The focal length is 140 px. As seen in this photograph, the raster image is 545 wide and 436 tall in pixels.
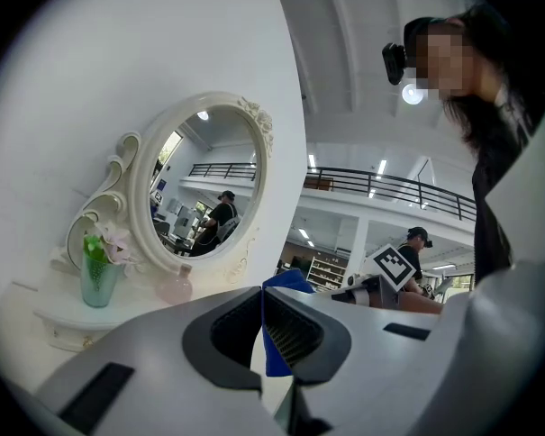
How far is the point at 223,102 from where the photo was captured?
33.4 cm

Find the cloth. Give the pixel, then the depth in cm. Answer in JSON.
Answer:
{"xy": [286, 282], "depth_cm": 19.2}

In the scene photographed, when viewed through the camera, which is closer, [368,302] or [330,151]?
[368,302]

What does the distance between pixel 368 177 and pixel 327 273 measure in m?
4.863

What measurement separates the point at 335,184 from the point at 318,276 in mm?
4668

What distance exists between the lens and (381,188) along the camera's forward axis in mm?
3199

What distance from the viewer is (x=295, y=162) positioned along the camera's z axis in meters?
1.014

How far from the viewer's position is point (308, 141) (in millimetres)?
4600

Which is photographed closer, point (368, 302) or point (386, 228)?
point (368, 302)

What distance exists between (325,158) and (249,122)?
17.533ft

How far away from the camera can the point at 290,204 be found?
3.723 feet

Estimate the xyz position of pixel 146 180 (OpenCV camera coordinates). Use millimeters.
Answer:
(-275, -84, 226)

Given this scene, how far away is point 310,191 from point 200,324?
11.326 feet

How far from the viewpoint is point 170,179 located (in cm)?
30.5

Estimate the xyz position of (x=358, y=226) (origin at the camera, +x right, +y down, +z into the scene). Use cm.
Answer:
(180.1, 17.5, 260.4)

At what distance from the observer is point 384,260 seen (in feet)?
0.530

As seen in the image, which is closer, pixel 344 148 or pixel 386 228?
pixel 386 228

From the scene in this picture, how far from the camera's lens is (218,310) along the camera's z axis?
63 mm
